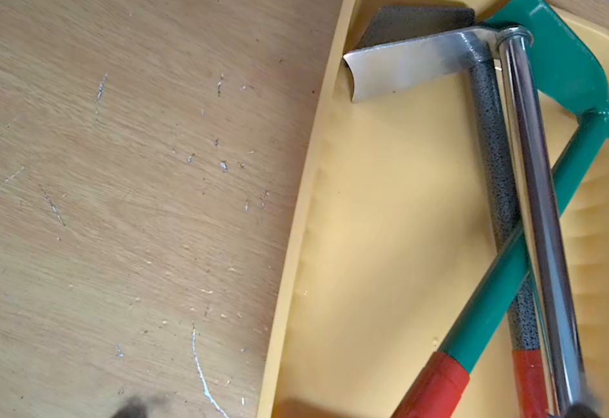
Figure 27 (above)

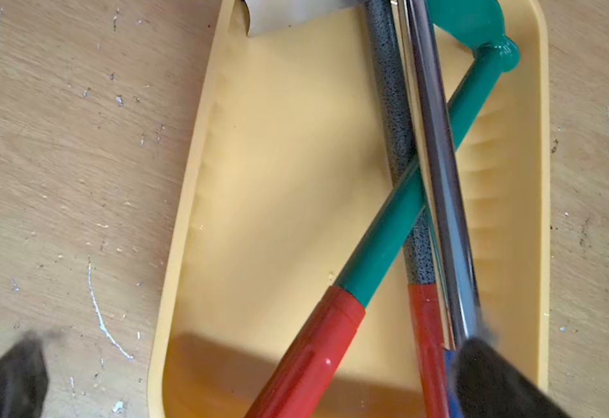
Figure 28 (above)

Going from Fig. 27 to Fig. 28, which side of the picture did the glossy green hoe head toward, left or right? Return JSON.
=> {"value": "left"}
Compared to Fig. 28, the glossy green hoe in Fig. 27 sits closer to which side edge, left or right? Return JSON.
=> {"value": "right"}
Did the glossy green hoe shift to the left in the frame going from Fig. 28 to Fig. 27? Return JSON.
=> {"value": "no"}
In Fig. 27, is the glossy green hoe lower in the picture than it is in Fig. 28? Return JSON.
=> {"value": "yes"}
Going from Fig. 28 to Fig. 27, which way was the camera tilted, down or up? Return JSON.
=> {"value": "up"}
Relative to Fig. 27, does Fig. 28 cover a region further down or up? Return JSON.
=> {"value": "down"}
